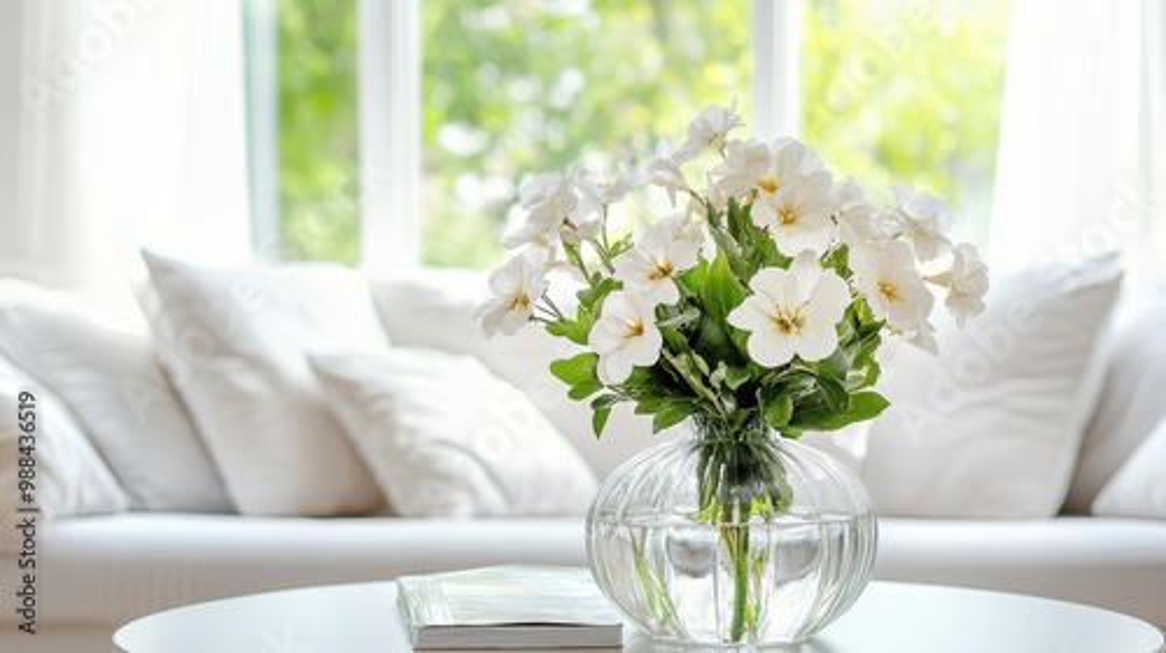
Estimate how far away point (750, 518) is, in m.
1.724
